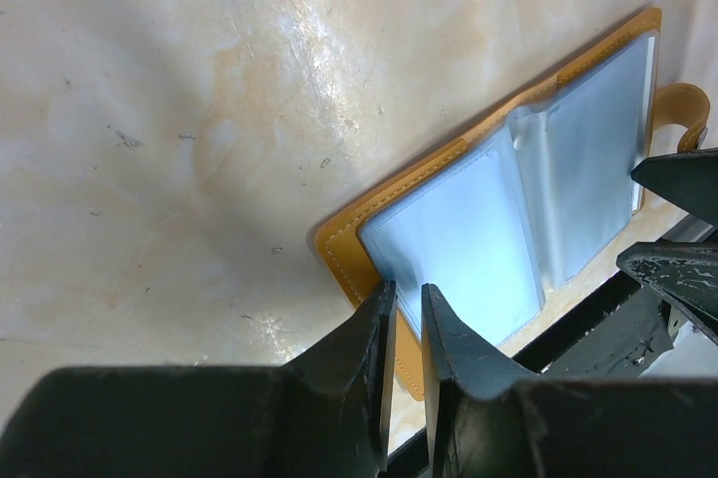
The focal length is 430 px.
(1) Work out how far left or right the card holder near (681,102) is from the claw.
a) left by 12 centimetres
b) right by 12 centimetres
Solution: b) right by 12 centimetres
(2) In the direction the gripper is pointing, how far off is the card holder near (681,102)?
a) 9 centimetres
b) 6 centimetres
Solution: a) 9 centimetres
